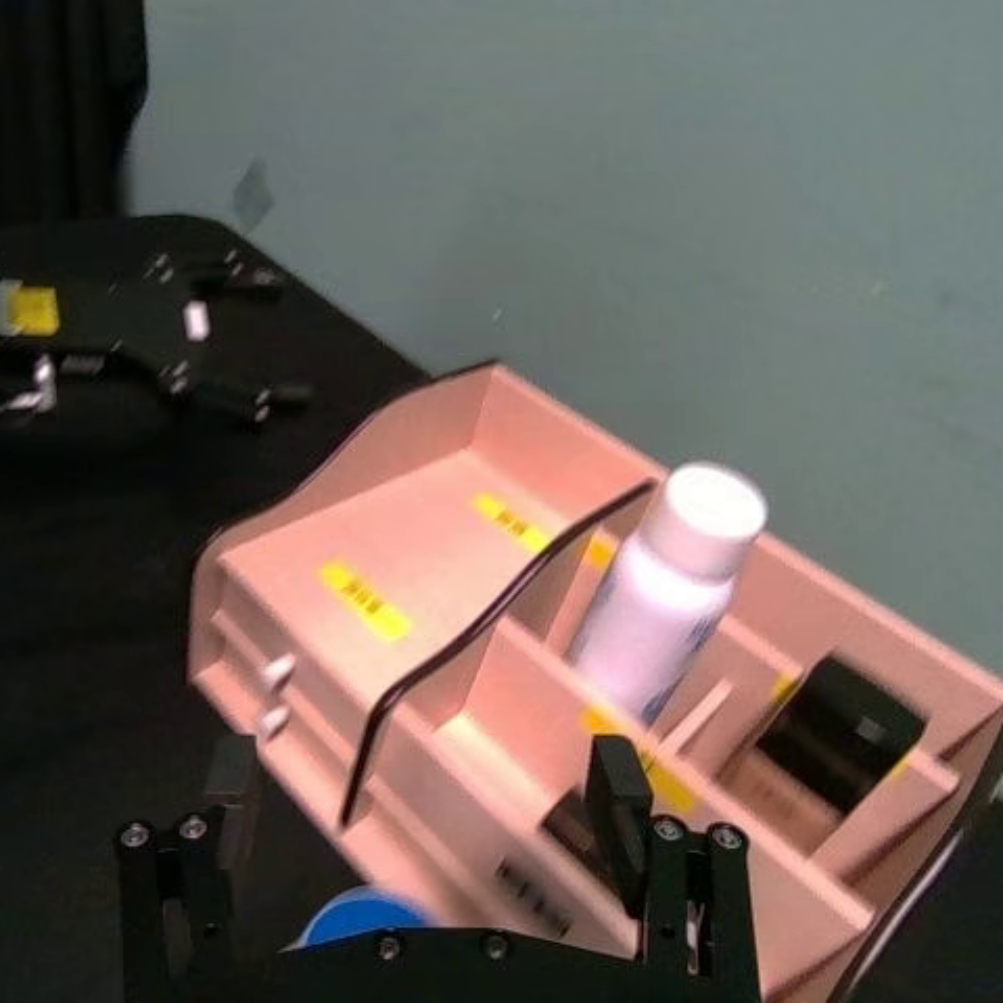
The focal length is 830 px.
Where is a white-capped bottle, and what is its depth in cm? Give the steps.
Position in the image: (663, 596)
Opposite edges: (606, 695), (732, 473)
Apparent size = √((732 - 606)² + (695 - 473)²) = 255 px
Real size ≈ 9.6 cm
Distance from the camera = focal length × real size / apparent size = 830 × 9.6 / 255 = 31.2 cm
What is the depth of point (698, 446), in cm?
54.6
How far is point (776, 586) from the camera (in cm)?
36.1
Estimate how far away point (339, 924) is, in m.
0.276
